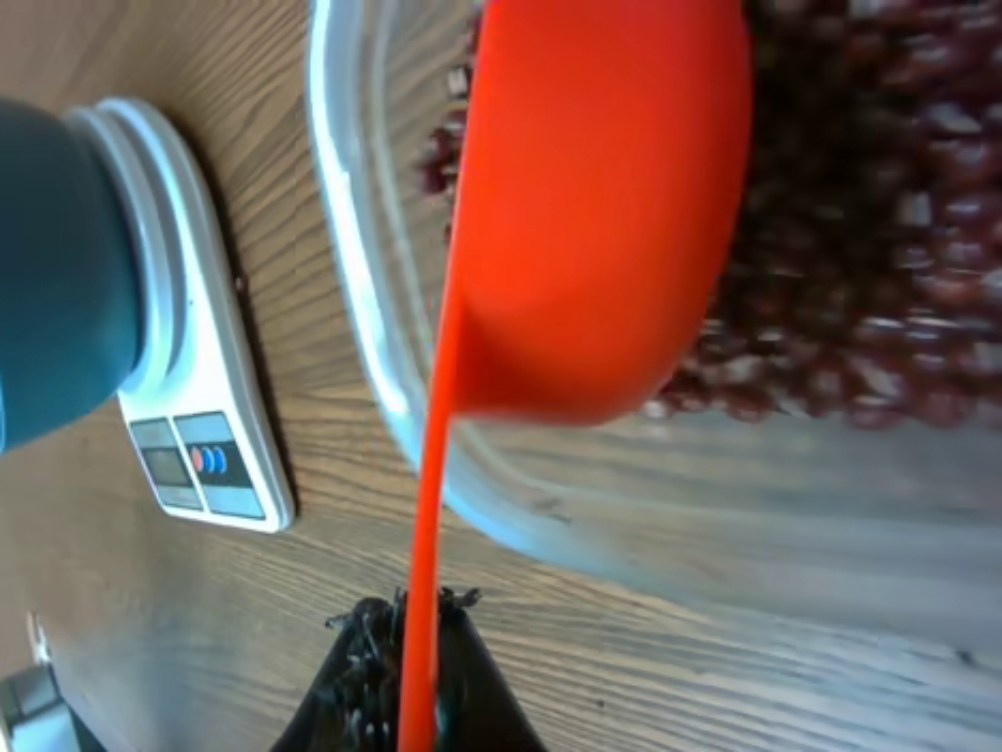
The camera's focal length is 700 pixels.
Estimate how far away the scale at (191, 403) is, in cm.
33.4
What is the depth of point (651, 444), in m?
0.177
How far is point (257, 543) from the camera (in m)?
0.370
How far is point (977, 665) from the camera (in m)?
0.134
